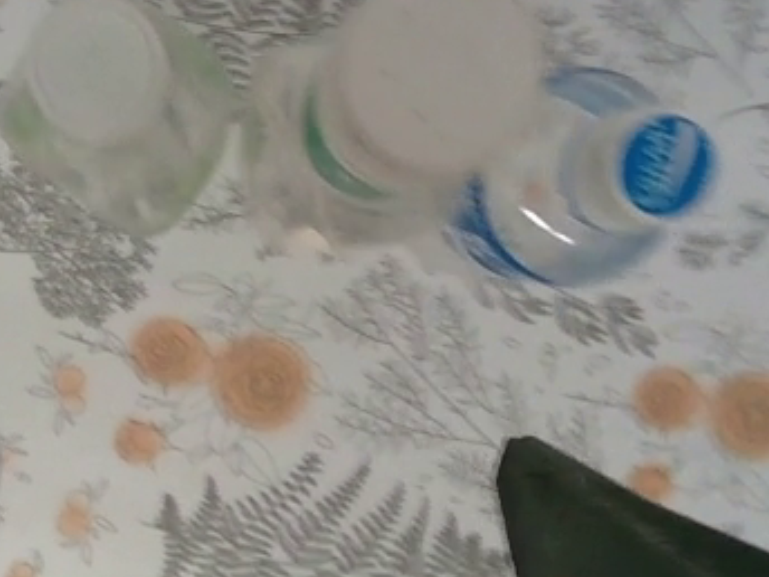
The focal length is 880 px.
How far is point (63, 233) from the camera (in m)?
0.36
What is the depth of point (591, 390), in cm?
37.7
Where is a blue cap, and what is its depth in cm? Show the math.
Location: (660, 162)
Edges: (655, 214), (675, 116)
Size in pixels = sqrt((675 - 655)^2 + (214 - 116)^2) = 100 px
Actual size: about 2.4 cm
Distance from the camera = focal length * actual size / size in pixels = 880 * 2.4 / 100 = 21.1 cm
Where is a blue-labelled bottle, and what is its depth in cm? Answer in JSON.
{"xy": [553, 222], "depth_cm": 24.2}
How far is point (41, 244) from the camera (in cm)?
35.9
